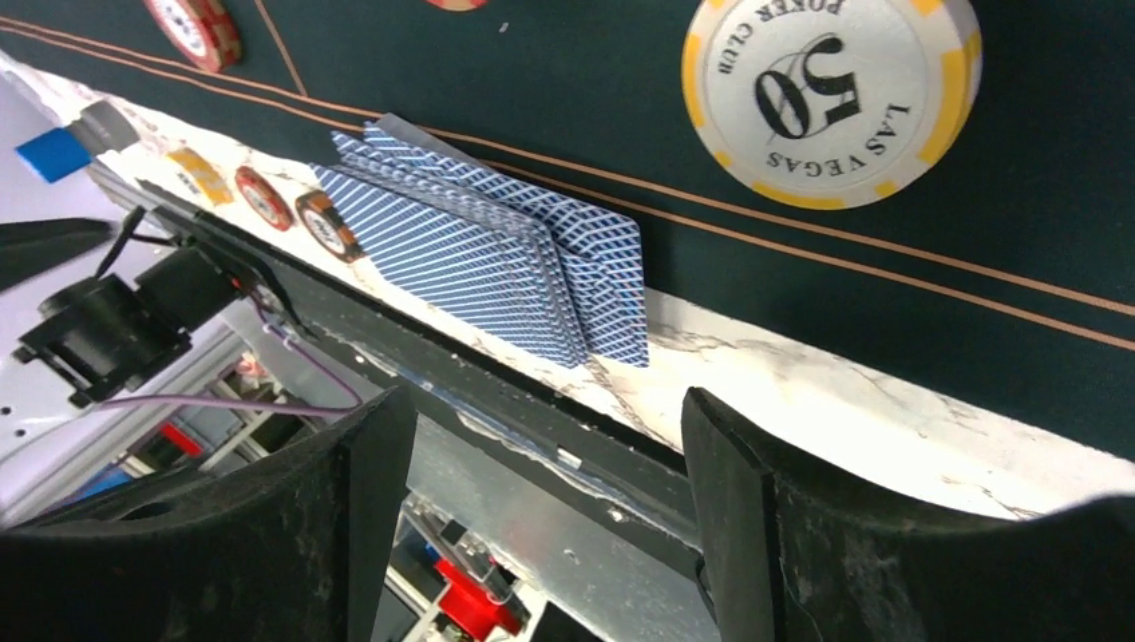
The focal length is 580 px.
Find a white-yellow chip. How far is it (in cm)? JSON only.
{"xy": [829, 83], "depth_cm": 8.1}
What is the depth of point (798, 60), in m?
0.081
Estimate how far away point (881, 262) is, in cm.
11.9
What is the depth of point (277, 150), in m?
0.272
